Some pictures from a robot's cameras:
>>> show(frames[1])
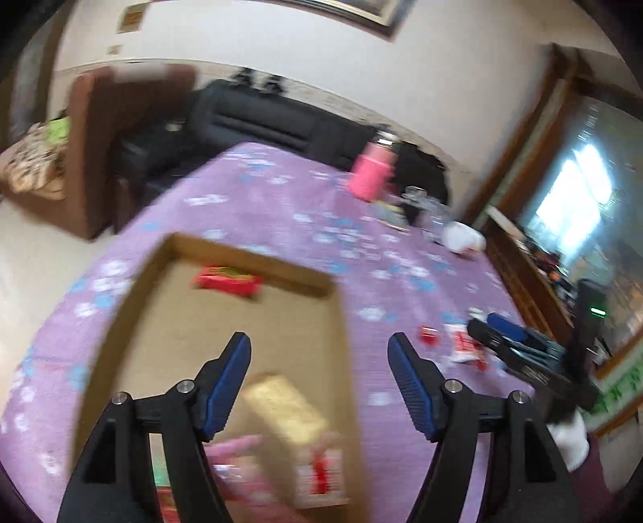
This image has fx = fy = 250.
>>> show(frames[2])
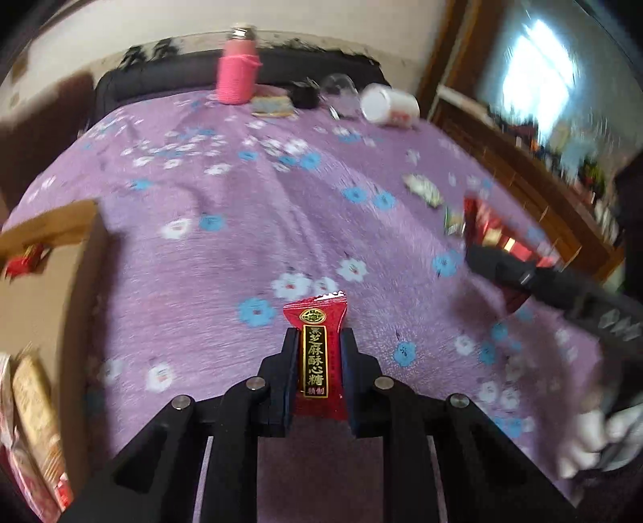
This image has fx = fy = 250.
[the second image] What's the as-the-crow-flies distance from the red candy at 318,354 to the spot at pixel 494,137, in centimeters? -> 117.1
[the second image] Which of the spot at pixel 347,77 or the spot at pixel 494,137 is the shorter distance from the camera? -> spot at pixel 347,77
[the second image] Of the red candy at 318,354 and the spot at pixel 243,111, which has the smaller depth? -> red candy at 318,354
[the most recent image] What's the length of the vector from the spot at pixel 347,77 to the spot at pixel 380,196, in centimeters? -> 37.6
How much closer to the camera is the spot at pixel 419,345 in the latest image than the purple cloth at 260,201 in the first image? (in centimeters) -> 23.8
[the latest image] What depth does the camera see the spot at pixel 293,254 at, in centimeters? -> 18.1
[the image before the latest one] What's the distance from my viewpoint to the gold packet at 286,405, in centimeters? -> 17.2
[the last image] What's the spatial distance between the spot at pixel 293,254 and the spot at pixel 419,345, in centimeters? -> 11.1
